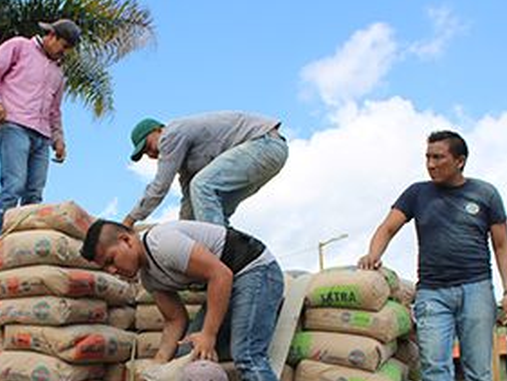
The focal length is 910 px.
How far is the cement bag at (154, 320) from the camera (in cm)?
492.6
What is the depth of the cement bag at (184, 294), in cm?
469.7
